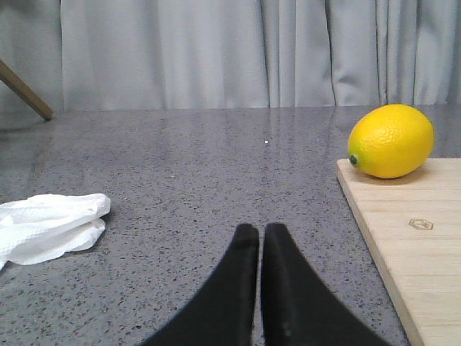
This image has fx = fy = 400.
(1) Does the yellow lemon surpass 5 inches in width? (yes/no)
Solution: No.
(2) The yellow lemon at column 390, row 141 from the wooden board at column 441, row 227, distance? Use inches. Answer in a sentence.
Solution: The real-world distance between the yellow lemon at column 390, row 141 and the wooden board at column 441, row 227 is approximately 3.3 inches.
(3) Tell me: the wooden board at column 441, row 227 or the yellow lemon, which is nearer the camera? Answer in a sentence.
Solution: Comparing the wooden board at column 441, row 227 and the yellow lemon, the smaller distance from the camera belongs to the wooden board.
